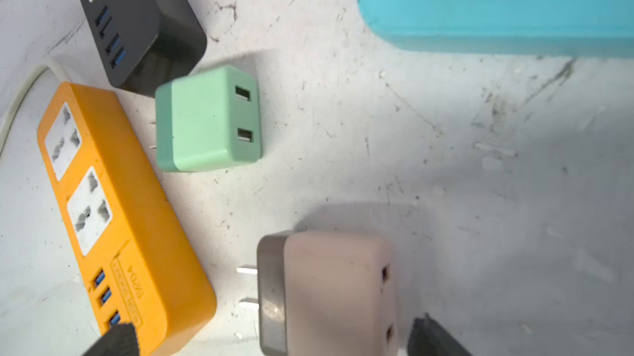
- After releasing the pink plug at 330,303, which way in the camera image should the wrist move to get to the orange strip, right or left?
- Left
- If we keep only the pixel columns to the left of the orange strip's center, is the pink plug at 330,303's center kept?
- No
